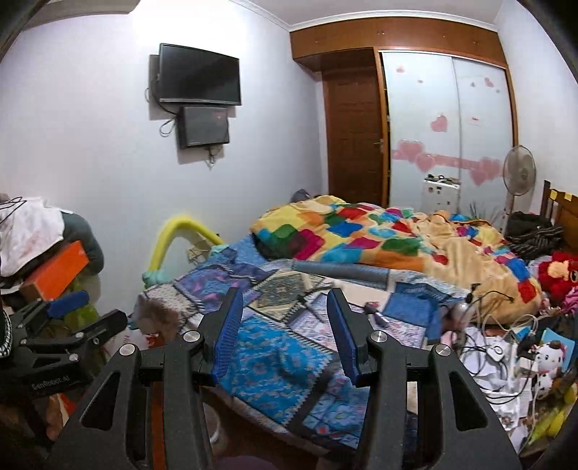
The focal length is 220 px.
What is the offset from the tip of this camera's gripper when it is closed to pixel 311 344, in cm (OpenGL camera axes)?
(6.6, -20.1, -33.2)

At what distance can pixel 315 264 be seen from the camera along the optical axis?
0.848 metres

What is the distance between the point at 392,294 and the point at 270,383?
413 mm

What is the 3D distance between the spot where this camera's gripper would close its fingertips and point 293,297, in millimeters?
521

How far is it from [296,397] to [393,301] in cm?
36.1

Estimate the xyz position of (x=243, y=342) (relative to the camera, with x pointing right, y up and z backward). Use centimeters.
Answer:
(-9.3, -24.5, -48.6)

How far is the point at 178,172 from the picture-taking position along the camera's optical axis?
1.263 metres

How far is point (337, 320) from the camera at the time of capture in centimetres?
9.6

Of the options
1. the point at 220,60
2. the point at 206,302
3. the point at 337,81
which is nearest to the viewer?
the point at 206,302

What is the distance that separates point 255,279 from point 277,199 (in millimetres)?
1637

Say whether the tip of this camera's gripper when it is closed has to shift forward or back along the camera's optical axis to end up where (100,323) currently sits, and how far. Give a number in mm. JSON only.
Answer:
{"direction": "back", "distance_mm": 25}

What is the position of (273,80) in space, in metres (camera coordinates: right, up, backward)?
(-0.087, 1.580, -1.824)

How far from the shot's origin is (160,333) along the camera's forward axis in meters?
0.614

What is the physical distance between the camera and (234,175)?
5.531ft

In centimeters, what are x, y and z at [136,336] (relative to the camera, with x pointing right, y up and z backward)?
(-71.0, -47.4, -83.6)

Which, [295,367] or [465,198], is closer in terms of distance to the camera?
[295,367]

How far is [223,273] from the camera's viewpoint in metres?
0.743

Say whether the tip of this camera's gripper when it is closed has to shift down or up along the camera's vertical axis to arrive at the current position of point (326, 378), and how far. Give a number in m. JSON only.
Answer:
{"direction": "down", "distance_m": 0.244}

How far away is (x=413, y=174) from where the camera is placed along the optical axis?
187.8 cm

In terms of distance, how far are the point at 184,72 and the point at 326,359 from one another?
1.566 metres

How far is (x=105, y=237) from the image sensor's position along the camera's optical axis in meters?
0.916

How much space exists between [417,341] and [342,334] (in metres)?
0.471

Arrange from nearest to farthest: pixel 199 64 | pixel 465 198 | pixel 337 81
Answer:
pixel 199 64
pixel 465 198
pixel 337 81

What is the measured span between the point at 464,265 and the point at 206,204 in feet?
5.009

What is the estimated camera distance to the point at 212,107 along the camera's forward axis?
49.64 inches

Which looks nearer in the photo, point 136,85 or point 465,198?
point 136,85

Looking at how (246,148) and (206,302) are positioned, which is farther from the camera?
(246,148)
